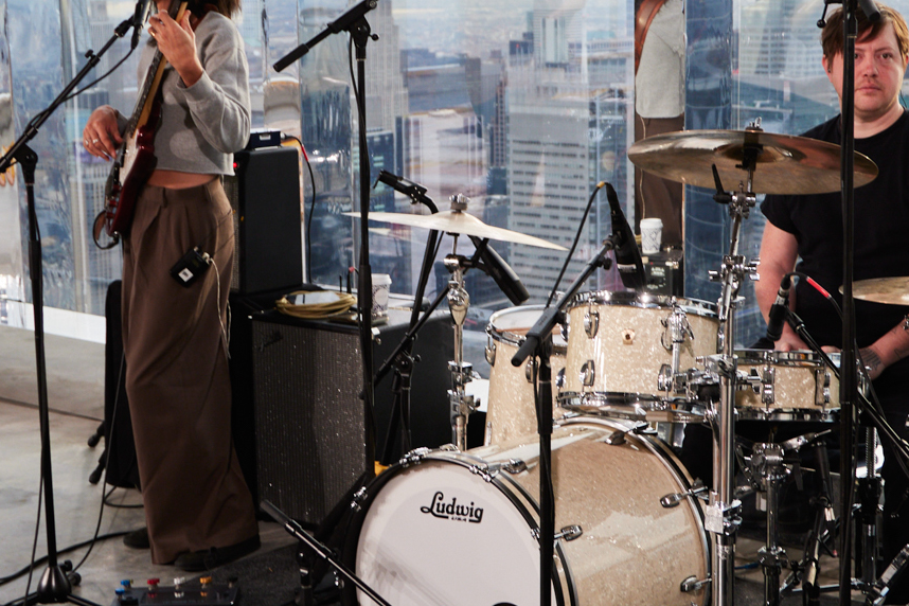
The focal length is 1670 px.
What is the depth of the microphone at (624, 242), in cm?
360.2
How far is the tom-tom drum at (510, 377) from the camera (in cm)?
383.6
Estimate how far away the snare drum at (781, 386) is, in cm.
342.2
